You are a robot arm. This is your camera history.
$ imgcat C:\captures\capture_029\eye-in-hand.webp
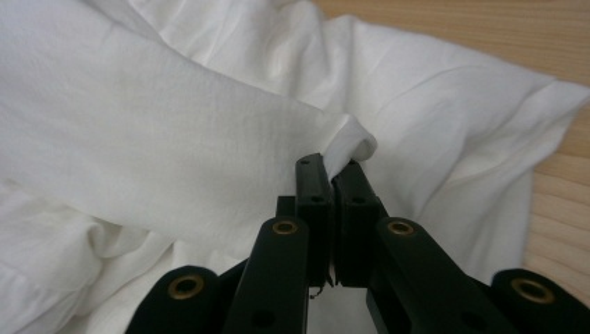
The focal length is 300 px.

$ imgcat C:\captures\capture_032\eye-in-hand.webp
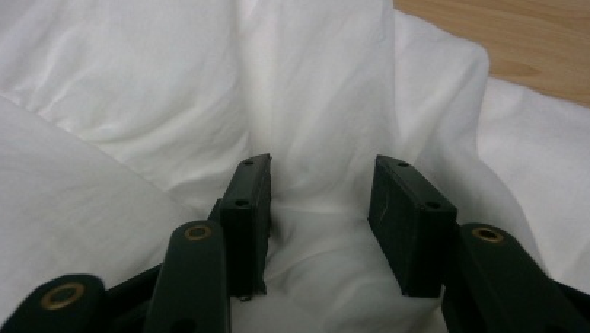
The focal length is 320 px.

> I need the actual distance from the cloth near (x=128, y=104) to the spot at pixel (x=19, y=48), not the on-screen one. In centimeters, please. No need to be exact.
Just about 9 centimetres.
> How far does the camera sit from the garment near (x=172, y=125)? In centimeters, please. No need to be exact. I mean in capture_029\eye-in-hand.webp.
14 centimetres.
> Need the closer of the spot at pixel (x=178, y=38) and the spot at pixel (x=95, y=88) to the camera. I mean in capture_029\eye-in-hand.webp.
Should be the spot at pixel (x=95, y=88).
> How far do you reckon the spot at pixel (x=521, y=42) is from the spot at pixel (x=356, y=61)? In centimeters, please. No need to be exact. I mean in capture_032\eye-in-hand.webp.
Around 11 centimetres.
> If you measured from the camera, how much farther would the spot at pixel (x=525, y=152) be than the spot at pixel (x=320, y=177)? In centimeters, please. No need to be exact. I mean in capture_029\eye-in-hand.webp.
About 3 centimetres.
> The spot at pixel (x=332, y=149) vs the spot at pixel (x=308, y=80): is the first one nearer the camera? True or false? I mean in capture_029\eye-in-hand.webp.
True
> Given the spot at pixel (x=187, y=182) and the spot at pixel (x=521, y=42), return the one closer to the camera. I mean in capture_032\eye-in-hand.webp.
The spot at pixel (x=187, y=182), by the look of it.
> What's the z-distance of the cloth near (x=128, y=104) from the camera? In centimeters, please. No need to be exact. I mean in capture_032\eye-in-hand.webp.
About 14 centimetres from the camera.
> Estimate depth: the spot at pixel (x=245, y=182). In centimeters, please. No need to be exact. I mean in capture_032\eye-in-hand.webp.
The camera is 9 centimetres from the spot at pixel (x=245, y=182).
